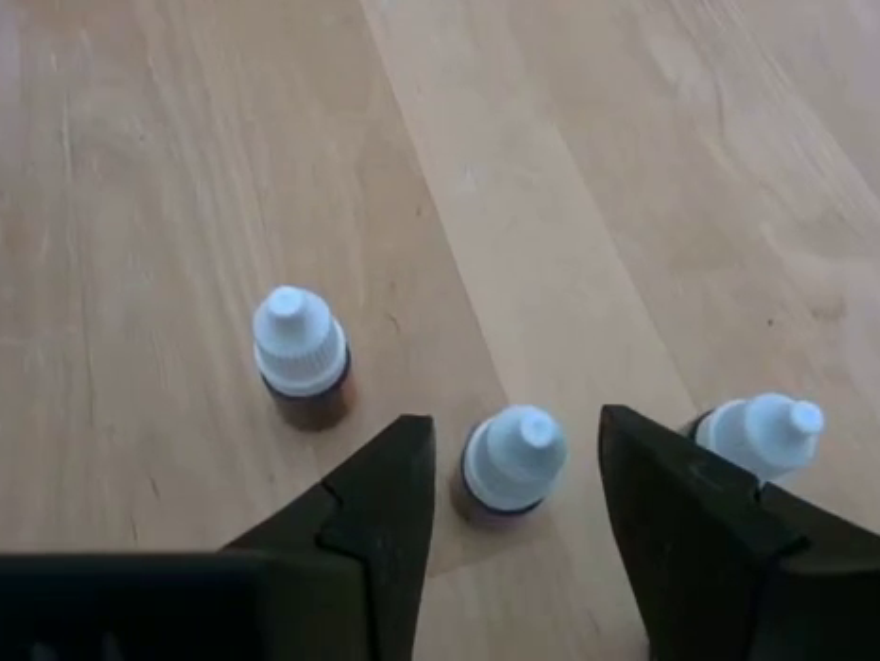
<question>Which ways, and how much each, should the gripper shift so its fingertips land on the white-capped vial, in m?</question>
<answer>Left: 0.001 meters; down: 0.001 meters; back: 0.007 meters</answer>
